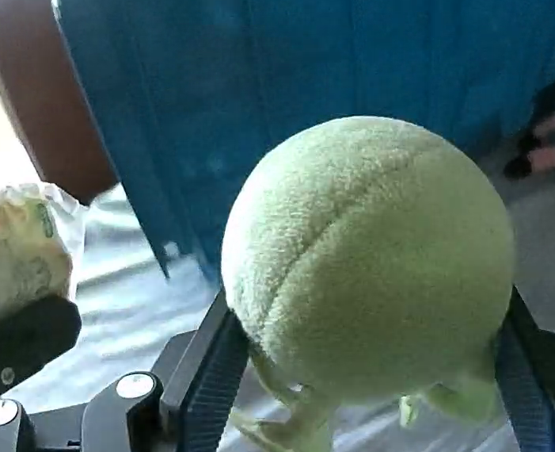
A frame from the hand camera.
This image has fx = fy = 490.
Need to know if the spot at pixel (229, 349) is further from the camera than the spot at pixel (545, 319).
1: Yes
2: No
2
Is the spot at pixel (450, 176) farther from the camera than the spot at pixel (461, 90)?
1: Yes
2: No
2
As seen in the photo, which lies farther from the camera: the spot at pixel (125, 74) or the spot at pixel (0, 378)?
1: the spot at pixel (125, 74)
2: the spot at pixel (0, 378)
1
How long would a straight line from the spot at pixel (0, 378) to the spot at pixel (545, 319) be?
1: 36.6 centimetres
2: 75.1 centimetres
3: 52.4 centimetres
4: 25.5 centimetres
1
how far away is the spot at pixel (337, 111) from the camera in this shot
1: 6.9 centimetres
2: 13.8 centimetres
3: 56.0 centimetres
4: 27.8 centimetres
4
